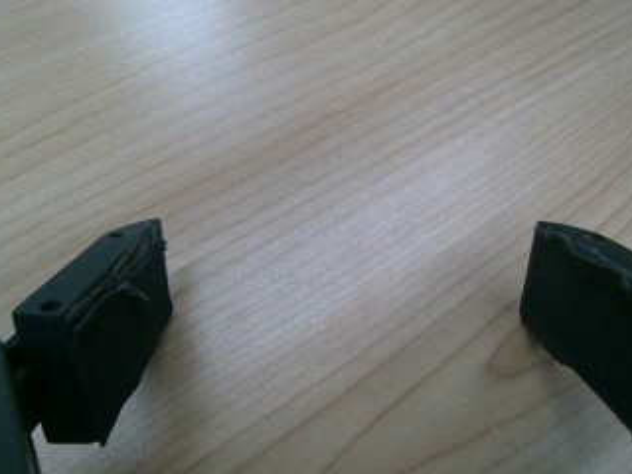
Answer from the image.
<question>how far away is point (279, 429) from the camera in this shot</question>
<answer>9 cm</answer>
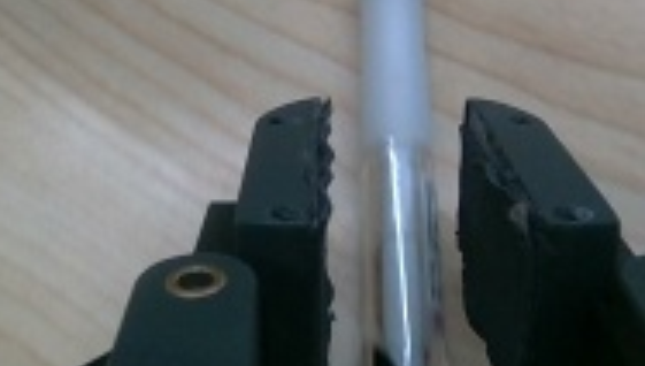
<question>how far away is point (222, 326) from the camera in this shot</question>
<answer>6 cm</answer>
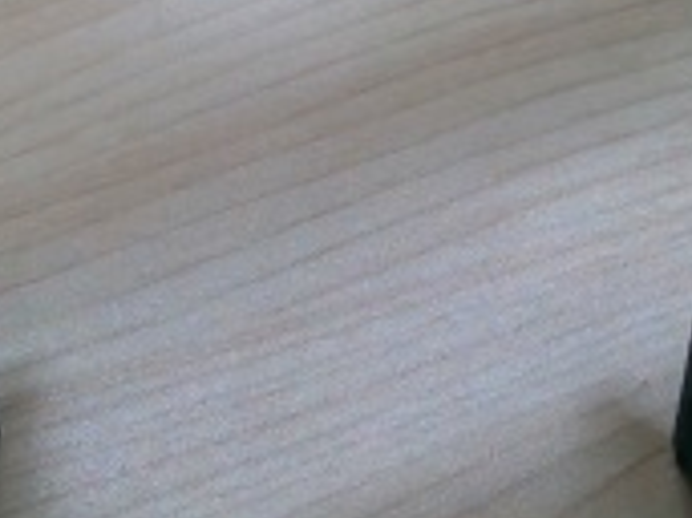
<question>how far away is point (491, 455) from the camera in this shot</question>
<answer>10 cm</answer>
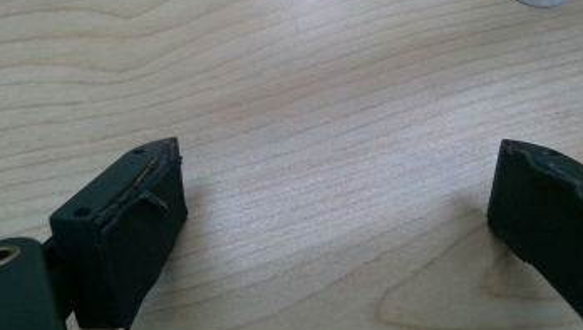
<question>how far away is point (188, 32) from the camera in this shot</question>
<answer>13 cm</answer>
